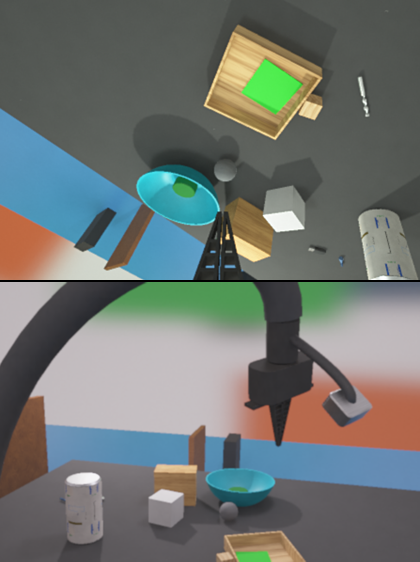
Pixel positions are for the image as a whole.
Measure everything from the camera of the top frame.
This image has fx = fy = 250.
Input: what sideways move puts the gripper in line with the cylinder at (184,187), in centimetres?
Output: left by 9.4 centimetres
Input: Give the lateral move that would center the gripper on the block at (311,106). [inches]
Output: right by 4.1 inches
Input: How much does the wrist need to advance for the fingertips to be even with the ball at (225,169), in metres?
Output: 0.226 metres
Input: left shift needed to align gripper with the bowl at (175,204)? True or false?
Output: true
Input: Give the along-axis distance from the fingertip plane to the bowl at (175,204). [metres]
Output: 0.284 metres
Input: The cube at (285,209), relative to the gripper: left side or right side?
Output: right
